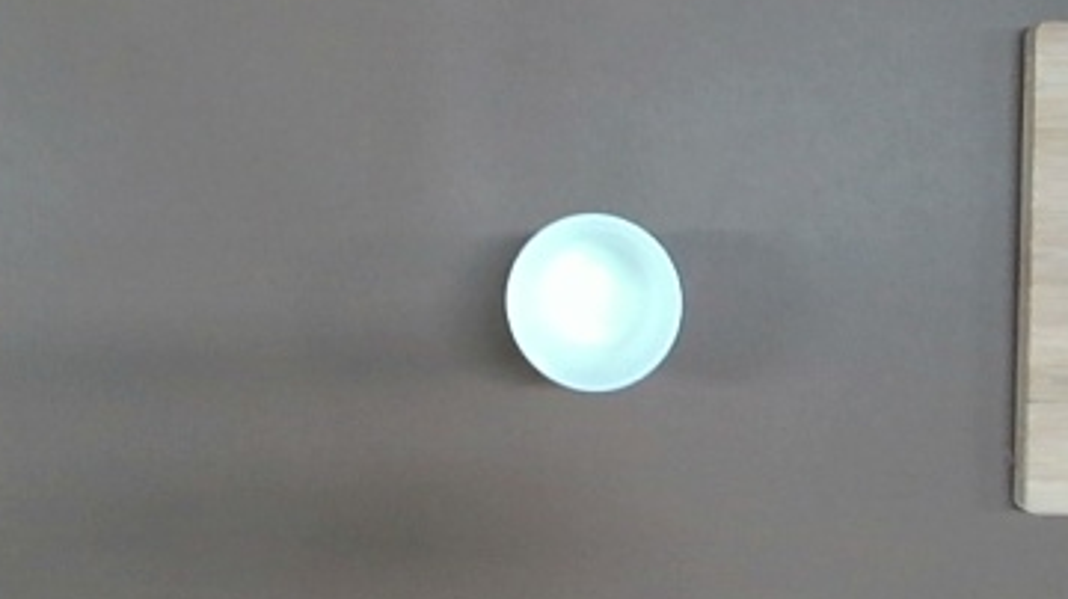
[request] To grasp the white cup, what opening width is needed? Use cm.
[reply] I'd say 7.7cm.
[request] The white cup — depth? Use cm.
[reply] Looks like 52.7cm.
